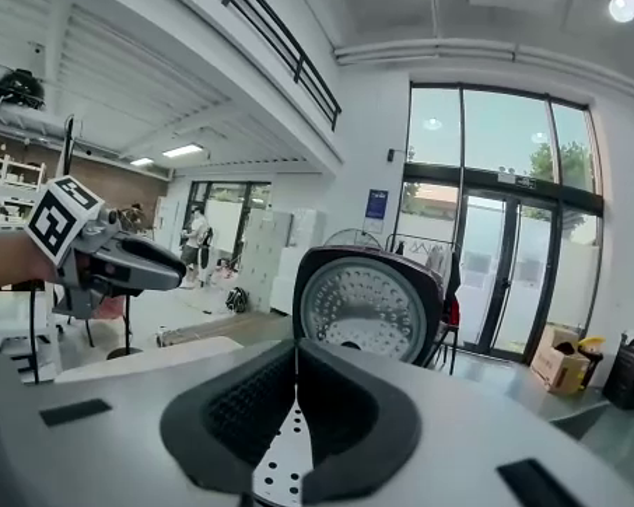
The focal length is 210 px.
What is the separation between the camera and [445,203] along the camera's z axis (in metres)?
2.966

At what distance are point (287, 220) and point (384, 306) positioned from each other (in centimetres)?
314.1

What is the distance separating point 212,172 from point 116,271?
219.43 inches

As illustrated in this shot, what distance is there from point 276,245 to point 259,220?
0.589 metres

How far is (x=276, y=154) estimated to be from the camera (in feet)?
11.818

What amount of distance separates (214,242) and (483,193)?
552.2cm

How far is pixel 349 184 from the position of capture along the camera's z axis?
11.040 ft

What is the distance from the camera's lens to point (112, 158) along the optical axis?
3.484 meters

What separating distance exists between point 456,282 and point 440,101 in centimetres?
307.6

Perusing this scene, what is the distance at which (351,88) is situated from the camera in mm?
3329

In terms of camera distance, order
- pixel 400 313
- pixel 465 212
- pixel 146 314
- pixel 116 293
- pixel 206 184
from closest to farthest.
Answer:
1. pixel 116 293
2. pixel 400 313
3. pixel 146 314
4. pixel 465 212
5. pixel 206 184

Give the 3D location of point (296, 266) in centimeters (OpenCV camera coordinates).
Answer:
(-32.3, 20.7, 324.9)

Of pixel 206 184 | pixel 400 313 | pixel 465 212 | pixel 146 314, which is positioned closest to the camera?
pixel 400 313

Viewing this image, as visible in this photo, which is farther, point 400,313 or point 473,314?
point 473,314

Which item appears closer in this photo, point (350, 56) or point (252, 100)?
point (252, 100)

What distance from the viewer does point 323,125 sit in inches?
104.11

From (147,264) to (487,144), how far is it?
4.213m

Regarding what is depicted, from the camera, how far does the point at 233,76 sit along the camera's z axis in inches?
52.82

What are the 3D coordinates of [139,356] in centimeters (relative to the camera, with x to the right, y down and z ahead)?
(-54.2, 33.2, 49.8)

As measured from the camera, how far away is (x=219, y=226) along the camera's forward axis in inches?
189.03

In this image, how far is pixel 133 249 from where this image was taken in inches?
9.16

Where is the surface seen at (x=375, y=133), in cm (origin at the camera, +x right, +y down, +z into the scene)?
(101.3, -198.9, 319.0)

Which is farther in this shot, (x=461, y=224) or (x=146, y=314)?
(x=461, y=224)
